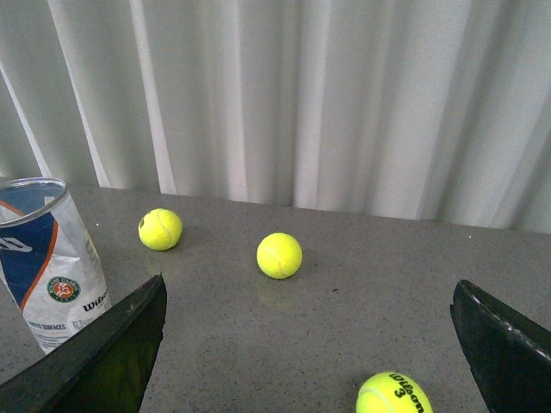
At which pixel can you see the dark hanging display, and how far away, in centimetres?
can't see any dark hanging display

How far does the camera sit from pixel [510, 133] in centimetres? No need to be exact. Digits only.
57

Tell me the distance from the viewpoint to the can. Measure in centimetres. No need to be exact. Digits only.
29

